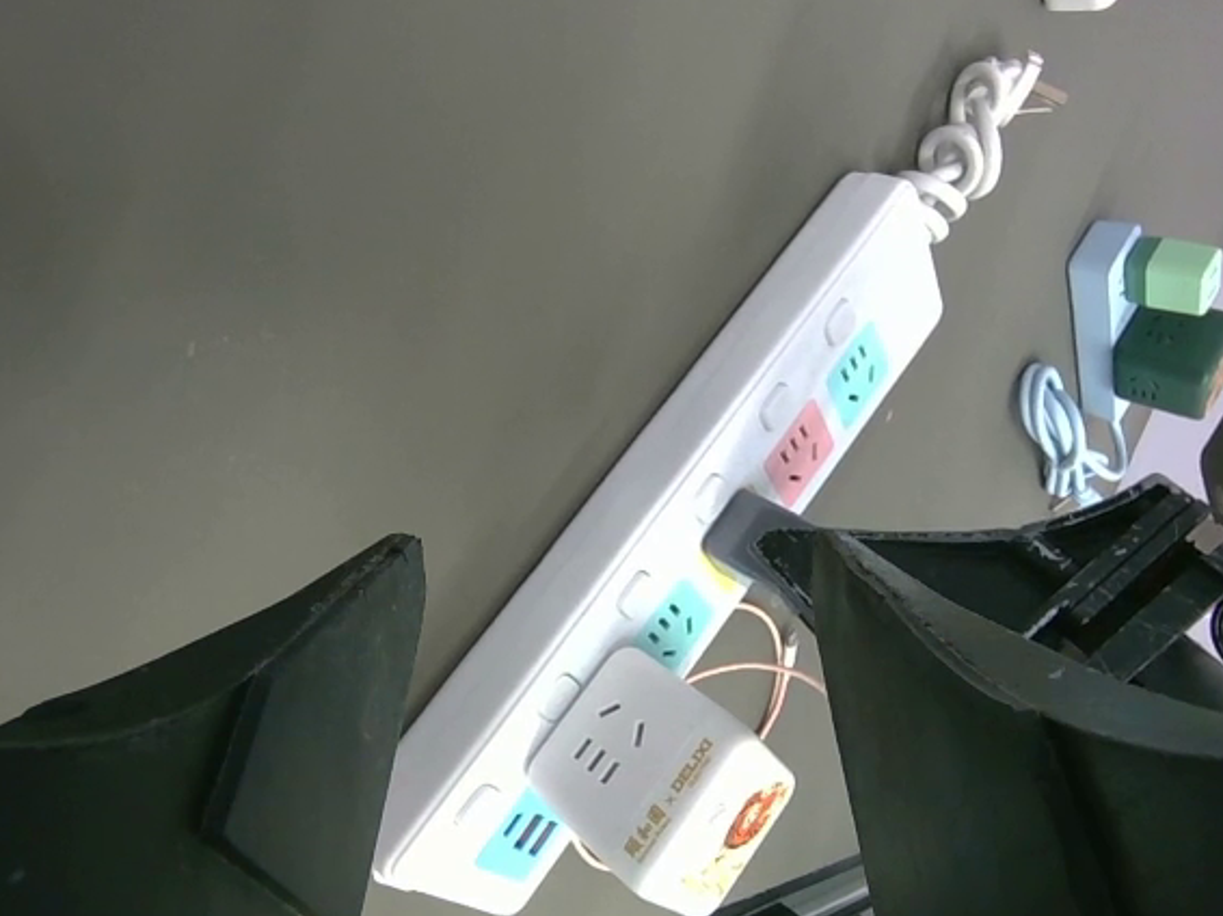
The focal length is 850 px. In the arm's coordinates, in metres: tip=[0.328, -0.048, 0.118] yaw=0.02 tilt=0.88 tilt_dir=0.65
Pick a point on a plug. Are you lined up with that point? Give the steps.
Plug: at (657, 778)
Spot straight below the gripper: (342, 409)
Offset right in the picture ≈ 0.047 m
Offset up in the picture ≈ -0.107 m
Picture right, in the arm's axes = (cos(yaw), sin(yaw)) = (cos(0.02), sin(0.02)) = (1.000, 0.020)
Picture up, in the arm's axes = (-sin(yaw), cos(yaw)) = (-0.020, 1.000)
Move = offset right × picture right + offset up × picture up = 0.047 × (1.000, 0.020) + (-0.107) × (-0.020, 1.000) = (0.049, -0.106) m
Goal = tip + move = (0.328, -0.048) + (0.049, -0.106) = (0.377, -0.154) m
Distance to move = √(0.049² + (-0.106)²) = 0.117 m
Lined up (within 0.02 m)? 0.117 ≥ 0.02, so no
